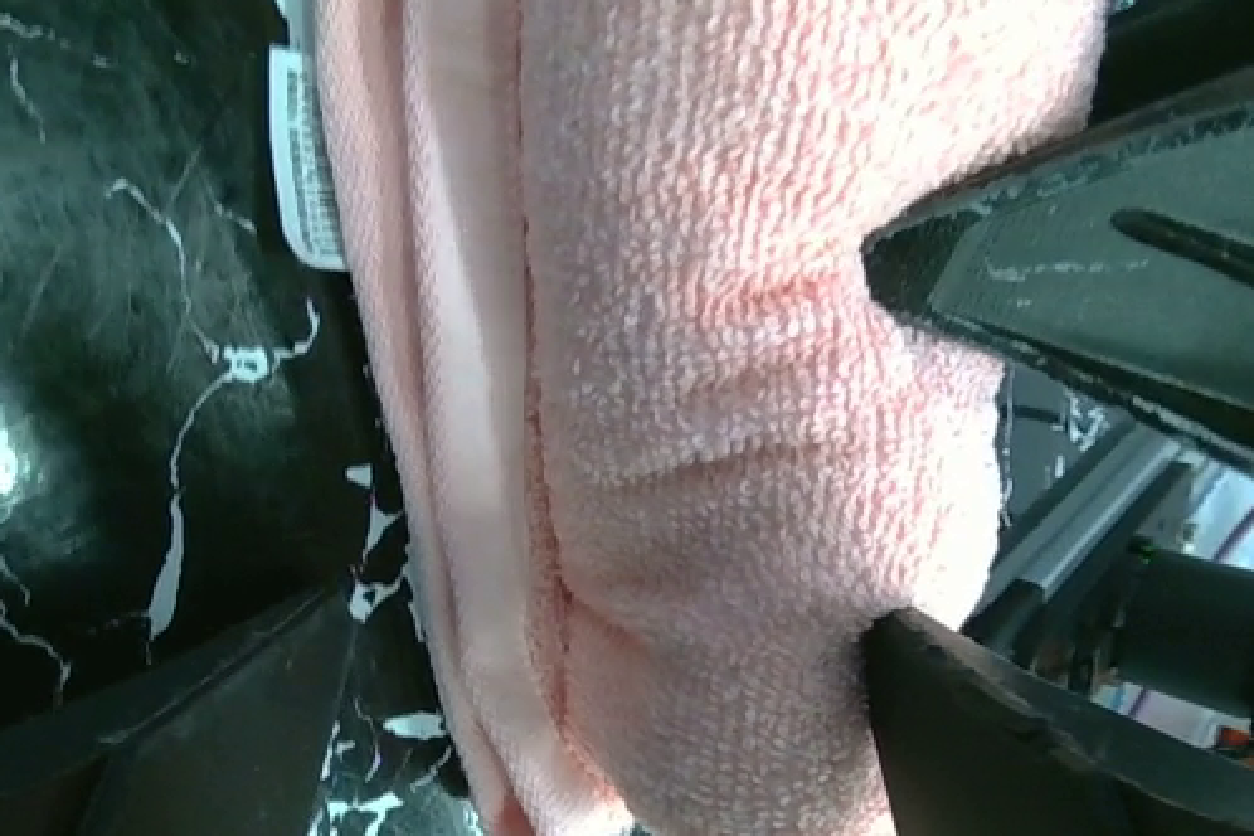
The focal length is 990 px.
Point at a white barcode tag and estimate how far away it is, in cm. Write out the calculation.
Location: (305, 187)
Opposite edges: (281, 47), (318, 268)
Span in pixels = sqrt((318 - 281)^2 + (268 - 47)^2) = 224 px
Real span ≈ 2.9 cm
Distance = focal length * real span / span in pixels = 990 * 2.9 / 224 = 12.8 cm
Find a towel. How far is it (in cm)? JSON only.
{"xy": [686, 459], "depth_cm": 13.1}
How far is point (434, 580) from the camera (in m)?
0.161
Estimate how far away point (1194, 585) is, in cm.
41.0
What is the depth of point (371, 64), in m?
0.132
